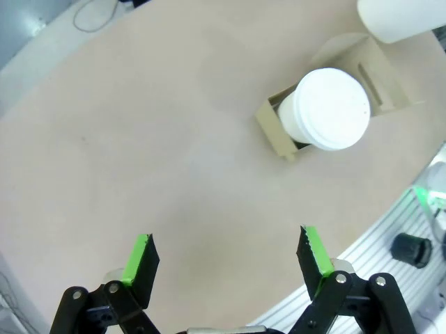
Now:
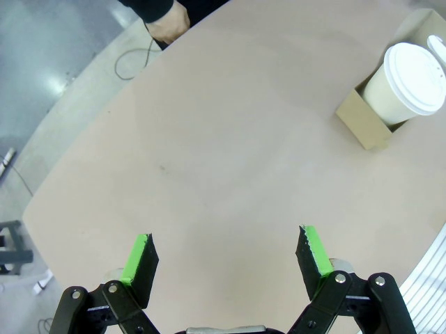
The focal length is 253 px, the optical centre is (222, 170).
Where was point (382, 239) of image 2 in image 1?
[279, 246]
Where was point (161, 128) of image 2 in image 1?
[90, 102]
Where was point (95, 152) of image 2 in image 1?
[31, 115]
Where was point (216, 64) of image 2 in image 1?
[153, 47]
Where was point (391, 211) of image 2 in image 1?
[294, 222]
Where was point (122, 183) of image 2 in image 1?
[50, 149]
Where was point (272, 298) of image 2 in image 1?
[163, 277]
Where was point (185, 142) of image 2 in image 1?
[107, 119]
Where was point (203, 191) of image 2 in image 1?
[115, 168]
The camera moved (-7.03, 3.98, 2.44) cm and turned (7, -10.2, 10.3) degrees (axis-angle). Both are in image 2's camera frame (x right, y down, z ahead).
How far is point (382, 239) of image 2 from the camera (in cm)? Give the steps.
In image 1: (279, 246)
Lens distortion: too large to triangulate
Depth by eye ≈ 34.7 cm
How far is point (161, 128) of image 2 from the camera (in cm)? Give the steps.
In image 1: (90, 102)
Lens distortion: too large to triangulate
Depth by eye ≈ 41.9 cm
